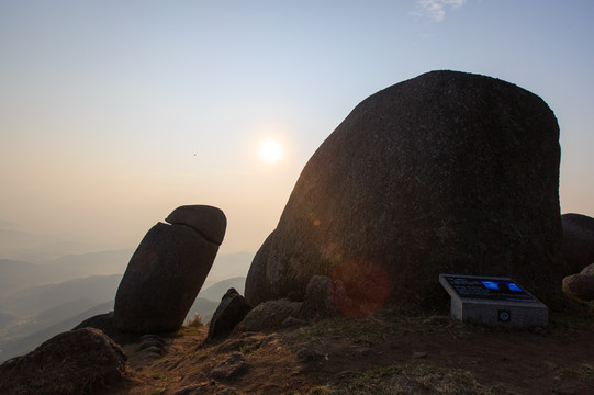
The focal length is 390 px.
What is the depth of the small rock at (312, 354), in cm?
507.0
